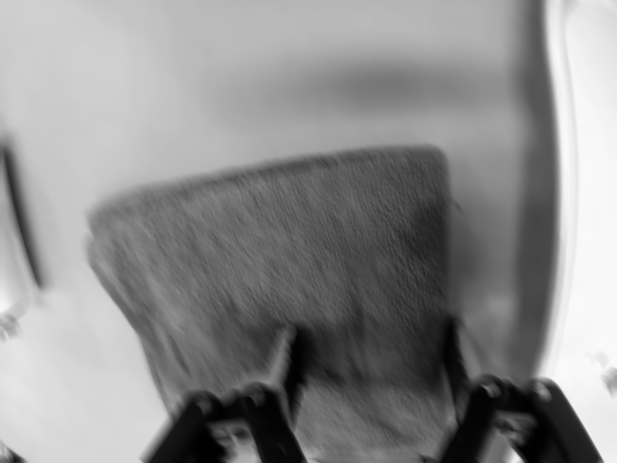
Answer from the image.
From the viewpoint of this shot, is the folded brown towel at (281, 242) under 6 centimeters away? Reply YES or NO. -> NO
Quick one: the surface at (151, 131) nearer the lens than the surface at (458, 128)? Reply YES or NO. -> NO
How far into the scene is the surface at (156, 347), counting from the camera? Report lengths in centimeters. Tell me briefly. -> Approximately 16.5 centimeters.
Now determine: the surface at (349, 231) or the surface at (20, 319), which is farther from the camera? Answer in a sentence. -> It's the surface at (20, 319).
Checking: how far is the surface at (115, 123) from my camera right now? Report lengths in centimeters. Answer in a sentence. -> It's roughly 14.4 centimeters from the lens.
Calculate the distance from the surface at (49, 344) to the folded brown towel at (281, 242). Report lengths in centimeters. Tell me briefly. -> Straight line: 21.7 centimeters.
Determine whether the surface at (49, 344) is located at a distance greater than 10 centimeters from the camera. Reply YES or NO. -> YES
